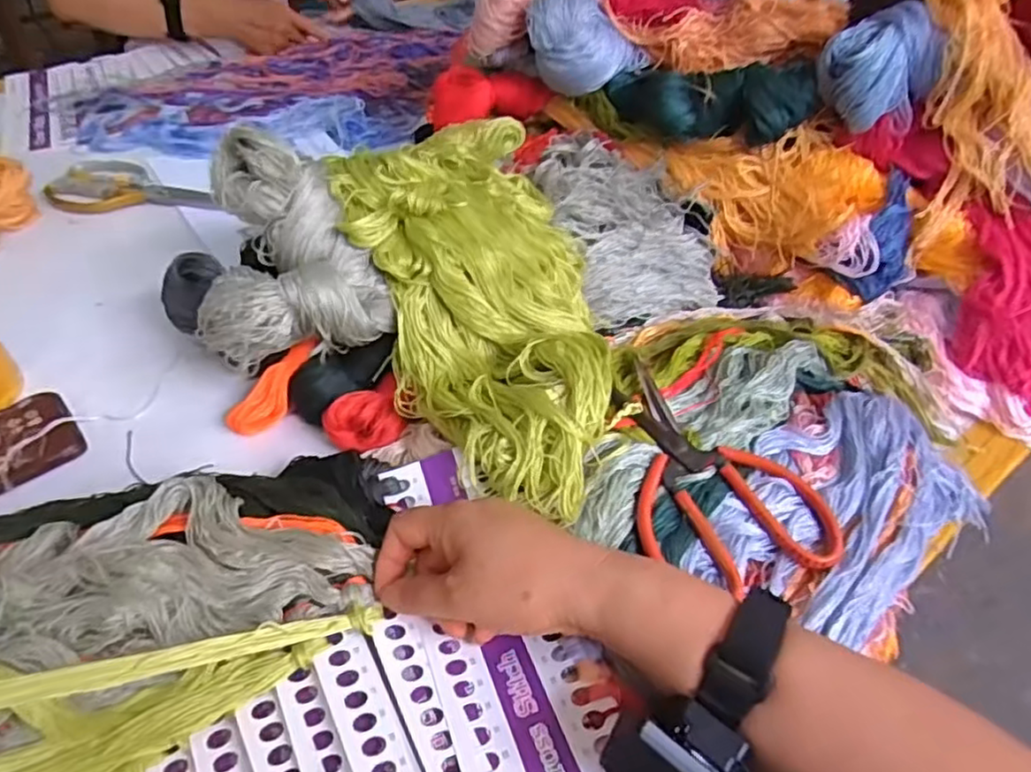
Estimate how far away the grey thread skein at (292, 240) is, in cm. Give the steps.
Opposite edges: (245, 125), (245, 371)
Actual size: about 19.0 cm
Apparent size = 371 - 125 = 246 px
Focal length: about 670 px
Distance from the camera = focal length * actual size / apparent size = 670 * 19.0 / 246 = 51.7 cm
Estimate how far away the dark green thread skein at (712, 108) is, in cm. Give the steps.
Opposite edges: (616, 112), (821, 101)
Actual size: about 20.1 cm
Apparent size = sqrt((821 - 616)^2 + (112 - 101)^2) = 205 px
Distance from the camera = focal length * actual size / apparent size = 670 * 20.1 / 205 = 65.7 cm
